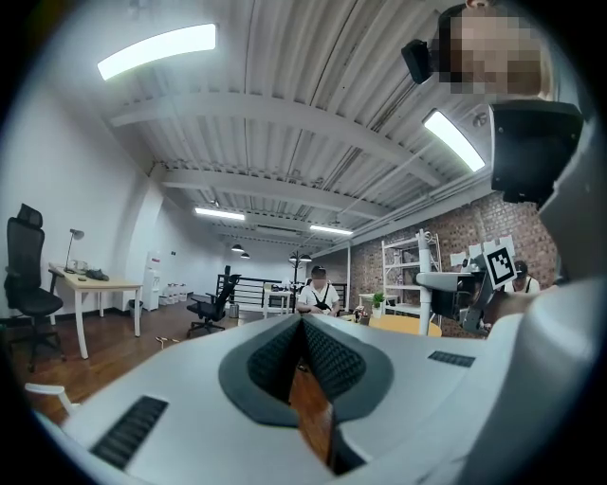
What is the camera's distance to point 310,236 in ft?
26.684

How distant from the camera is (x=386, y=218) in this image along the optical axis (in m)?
5.010

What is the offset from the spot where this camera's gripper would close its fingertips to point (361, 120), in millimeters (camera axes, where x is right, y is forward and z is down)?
(1085, 2080, -2331)

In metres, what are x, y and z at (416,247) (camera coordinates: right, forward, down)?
(3.785, 4.140, 0.300)

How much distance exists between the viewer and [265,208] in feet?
20.402

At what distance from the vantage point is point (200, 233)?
7110 millimetres

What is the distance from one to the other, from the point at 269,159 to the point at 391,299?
18.825 feet

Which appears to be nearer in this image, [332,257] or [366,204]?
[366,204]

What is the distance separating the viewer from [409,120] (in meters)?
1.934

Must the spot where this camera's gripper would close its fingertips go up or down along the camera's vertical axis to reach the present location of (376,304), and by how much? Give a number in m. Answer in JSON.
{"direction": "down", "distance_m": 1.037}

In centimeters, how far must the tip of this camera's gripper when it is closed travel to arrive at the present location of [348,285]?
824.5

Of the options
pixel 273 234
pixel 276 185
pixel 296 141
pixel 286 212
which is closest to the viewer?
pixel 296 141

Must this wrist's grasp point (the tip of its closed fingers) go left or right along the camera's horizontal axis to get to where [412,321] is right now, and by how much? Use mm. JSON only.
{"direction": "right", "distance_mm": 1581}

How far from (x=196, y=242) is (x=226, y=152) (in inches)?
236.08

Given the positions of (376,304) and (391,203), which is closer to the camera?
(376,304)

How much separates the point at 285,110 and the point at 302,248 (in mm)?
8264

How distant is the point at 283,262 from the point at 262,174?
245.26 inches

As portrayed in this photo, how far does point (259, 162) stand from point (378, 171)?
3247 millimetres

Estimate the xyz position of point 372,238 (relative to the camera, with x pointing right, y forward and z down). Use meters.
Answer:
(3.222, 6.499, -0.031)

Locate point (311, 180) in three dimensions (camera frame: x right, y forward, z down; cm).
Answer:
(20.0, 412.7, -176.0)

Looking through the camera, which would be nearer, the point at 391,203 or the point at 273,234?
the point at 391,203

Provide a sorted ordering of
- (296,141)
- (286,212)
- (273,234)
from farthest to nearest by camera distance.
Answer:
(273,234) → (286,212) → (296,141)

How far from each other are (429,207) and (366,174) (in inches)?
99.02

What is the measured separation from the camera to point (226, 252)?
27.137 ft

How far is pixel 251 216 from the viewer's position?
6.722m

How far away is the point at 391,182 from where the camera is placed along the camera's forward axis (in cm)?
385.6

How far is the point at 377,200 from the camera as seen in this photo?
4.955m
